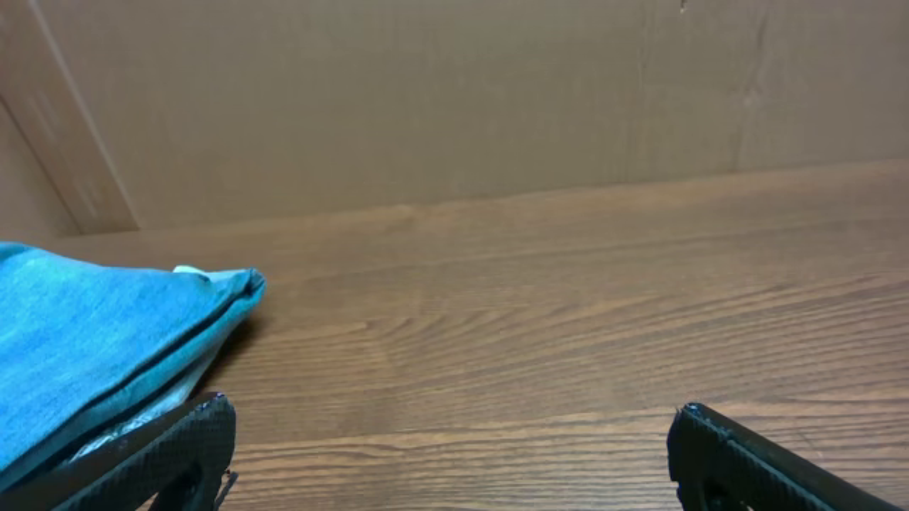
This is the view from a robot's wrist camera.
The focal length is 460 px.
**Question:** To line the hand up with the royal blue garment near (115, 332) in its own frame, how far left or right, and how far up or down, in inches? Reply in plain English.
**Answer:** Aligning the claw with the royal blue garment near (115, 332) in the gripper's own frame takes 10 inches to the left and 5 inches down.

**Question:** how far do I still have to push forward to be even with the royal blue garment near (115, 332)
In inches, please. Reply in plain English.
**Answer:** Only counting the approach direction, the royal blue garment near (115, 332) is forward of the fingertip plane by 8 inches.

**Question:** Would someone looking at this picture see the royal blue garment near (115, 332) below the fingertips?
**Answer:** No.

